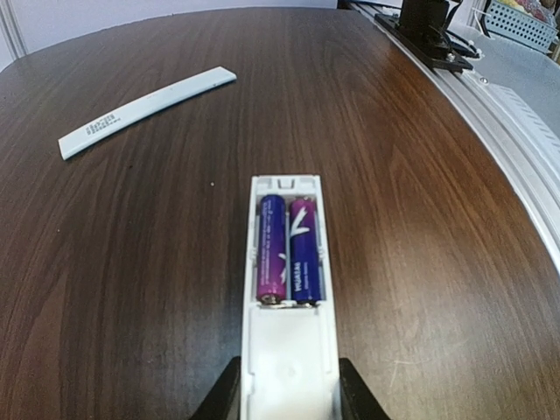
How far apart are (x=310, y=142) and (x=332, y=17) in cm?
33.3

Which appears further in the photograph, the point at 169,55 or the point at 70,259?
the point at 169,55

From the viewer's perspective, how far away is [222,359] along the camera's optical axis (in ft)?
0.327

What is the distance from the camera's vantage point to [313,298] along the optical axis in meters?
0.089

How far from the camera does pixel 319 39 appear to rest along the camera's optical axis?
0.983 ft

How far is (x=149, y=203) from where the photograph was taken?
0.471 ft

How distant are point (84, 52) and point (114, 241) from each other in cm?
38.7

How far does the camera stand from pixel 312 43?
11.38 inches

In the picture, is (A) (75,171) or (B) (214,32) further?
(B) (214,32)

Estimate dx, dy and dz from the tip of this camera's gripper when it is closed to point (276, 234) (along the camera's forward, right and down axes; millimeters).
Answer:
(11, -5, -47)

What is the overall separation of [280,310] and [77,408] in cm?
9.5

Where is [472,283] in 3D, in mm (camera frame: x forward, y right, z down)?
(120, 89, 31)

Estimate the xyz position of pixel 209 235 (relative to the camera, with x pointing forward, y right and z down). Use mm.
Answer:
(133, -36, 8)

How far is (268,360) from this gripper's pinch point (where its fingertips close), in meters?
0.020

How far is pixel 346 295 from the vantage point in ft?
0.384

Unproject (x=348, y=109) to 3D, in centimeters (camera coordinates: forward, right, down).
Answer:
(20.2, 4.5, -7.9)

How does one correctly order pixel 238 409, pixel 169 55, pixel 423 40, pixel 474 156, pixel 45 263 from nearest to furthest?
pixel 238 409
pixel 45 263
pixel 474 156
pixel 169 55
pixel 423 40

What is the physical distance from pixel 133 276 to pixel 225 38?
29.7 cm

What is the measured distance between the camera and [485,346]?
10.1cm

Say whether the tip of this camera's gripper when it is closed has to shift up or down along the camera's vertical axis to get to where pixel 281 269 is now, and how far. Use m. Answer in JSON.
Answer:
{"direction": "up", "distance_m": 0.036}

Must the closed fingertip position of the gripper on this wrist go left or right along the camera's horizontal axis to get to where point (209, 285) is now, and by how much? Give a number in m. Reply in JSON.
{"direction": "left", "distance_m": 0.034}

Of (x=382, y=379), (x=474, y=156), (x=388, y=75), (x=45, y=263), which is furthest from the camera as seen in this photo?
(x=388, y=75)

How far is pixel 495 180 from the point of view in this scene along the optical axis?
0.165 meters

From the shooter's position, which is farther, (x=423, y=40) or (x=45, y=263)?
(x=423, y=40)

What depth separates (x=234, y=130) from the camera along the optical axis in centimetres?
18.1

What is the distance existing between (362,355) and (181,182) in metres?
0.124

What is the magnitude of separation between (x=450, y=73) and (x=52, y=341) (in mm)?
400
